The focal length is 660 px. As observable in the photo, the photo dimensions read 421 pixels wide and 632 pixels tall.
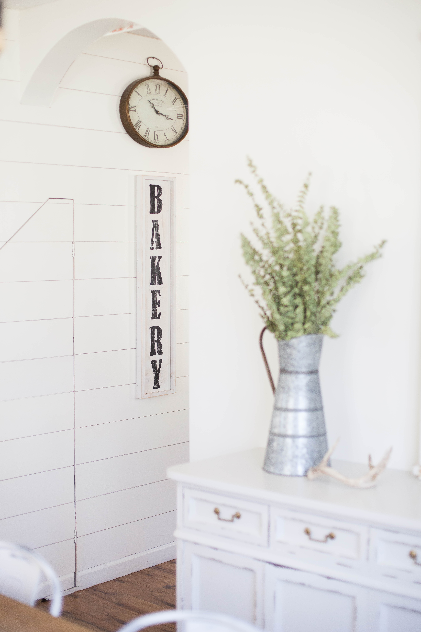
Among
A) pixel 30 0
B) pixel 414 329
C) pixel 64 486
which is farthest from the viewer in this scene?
pixel 64 486

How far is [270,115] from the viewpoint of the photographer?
7.43 ft

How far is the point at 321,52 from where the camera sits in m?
2.13

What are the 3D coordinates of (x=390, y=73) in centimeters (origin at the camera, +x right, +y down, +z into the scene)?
(54, -73, 199)

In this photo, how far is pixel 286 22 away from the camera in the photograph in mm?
2191

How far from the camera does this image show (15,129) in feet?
10.3

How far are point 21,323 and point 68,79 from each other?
1.24m

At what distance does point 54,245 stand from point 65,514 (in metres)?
1.35

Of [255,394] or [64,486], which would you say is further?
[64,486]

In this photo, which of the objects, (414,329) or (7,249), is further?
(7,249)

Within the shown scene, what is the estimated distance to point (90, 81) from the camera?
11.1 ft

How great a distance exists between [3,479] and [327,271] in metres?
2.01

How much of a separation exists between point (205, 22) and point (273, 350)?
1199 mm

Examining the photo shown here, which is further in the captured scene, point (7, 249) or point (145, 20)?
point (7, 249)

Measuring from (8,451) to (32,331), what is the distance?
58 centimetres

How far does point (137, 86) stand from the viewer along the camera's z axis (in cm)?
347

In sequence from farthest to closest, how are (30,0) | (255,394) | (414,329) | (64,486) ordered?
(64,486), (30,0), (255,394), (414,329)

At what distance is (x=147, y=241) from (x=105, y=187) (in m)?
0.36

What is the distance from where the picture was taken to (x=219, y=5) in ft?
7.63

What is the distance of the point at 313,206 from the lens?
2175 mm

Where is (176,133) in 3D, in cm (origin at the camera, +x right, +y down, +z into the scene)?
(-19, -101, 366)

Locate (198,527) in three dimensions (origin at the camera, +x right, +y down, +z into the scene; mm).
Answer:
(-36, 639, 2013)

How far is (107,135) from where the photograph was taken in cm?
346
